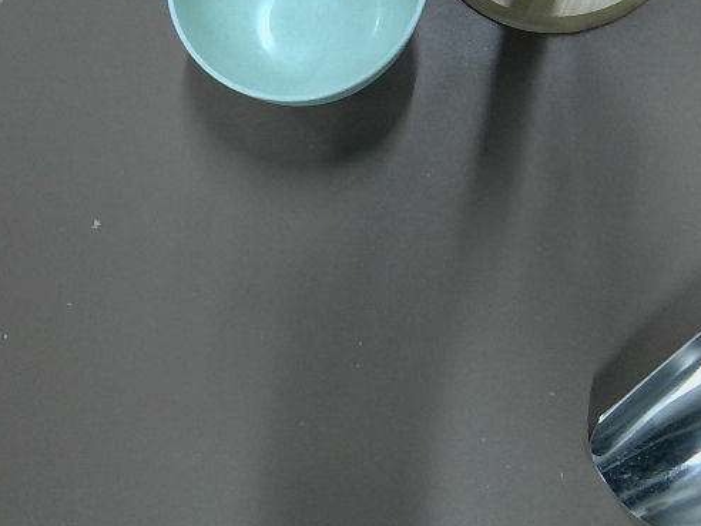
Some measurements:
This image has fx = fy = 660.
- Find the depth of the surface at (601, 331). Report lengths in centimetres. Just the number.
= 34.6
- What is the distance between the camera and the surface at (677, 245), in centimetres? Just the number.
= 34.3
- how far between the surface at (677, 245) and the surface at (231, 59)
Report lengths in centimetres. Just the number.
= 25.9
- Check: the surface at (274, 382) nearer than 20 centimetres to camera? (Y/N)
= N
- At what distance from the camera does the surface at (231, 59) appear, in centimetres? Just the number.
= 35.4
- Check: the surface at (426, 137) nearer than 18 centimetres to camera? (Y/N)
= N
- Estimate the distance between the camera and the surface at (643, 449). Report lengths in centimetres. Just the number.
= 32.8
